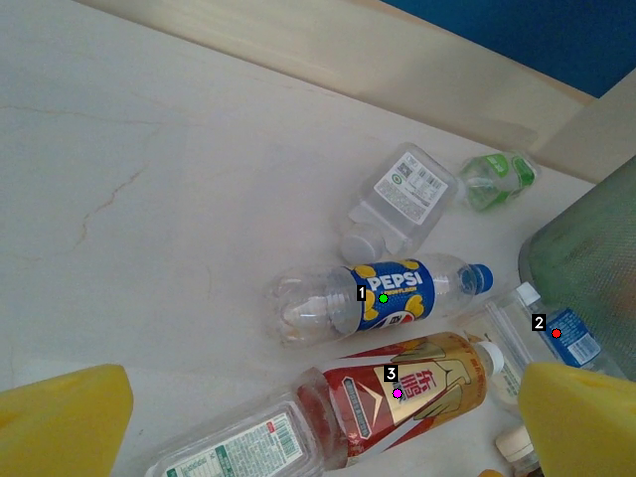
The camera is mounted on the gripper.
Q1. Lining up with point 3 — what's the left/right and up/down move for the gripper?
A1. 5.1 cm to the right, 13.7 cm down.

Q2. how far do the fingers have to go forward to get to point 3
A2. 12.4 cm.

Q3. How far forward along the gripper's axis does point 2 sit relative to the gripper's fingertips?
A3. 22.9 cm.

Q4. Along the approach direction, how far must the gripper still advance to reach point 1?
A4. 19.3 cm.

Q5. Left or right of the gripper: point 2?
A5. Right.

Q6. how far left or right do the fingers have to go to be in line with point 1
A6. 4.9 cm to the right.

